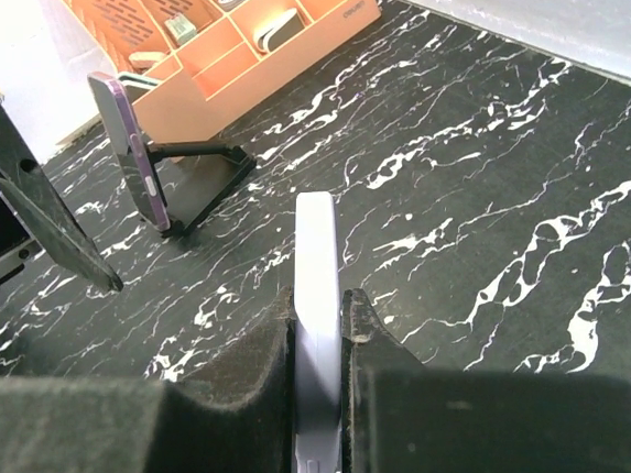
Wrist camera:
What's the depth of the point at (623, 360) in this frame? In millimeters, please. About 241 millimeters
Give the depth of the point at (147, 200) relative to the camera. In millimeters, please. About 467 millimeters
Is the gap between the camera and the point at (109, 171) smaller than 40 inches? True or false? True
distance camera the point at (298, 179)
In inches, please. About 18.7 inches
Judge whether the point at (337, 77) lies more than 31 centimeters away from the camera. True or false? True
